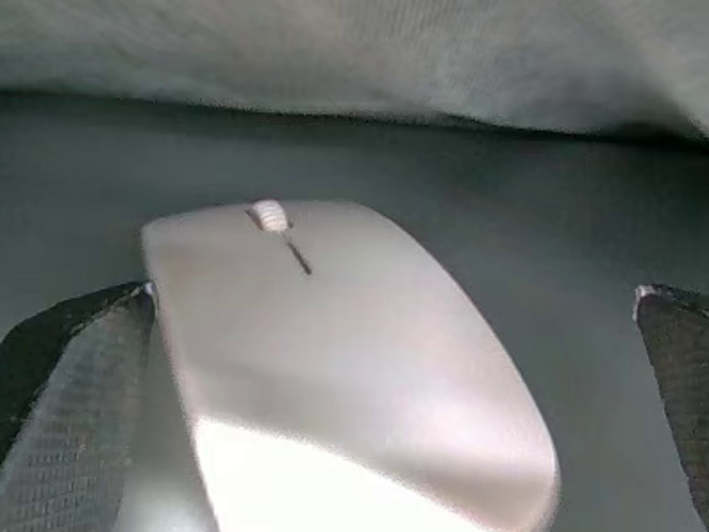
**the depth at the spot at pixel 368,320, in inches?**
The depth of the spot at pixel 368,320 is 4.9 in.

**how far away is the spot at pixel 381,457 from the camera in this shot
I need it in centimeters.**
The camera is separated from the spot at pixel 381,457 by 10.2 cm.

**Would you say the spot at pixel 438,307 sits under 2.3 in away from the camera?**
No

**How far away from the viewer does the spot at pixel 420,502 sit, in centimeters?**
The camera is separated from the spot at pixel 420,502 by 9.7 cm.

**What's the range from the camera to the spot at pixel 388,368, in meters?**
Seen from the camera, the spot at pixel 388,368 lies at a depth of 0.113 m.

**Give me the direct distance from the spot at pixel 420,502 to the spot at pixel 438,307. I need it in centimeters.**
A straight line from the spot at pixel 420,502 to the spot at pixel 438,307 would be 3.8 cm long.

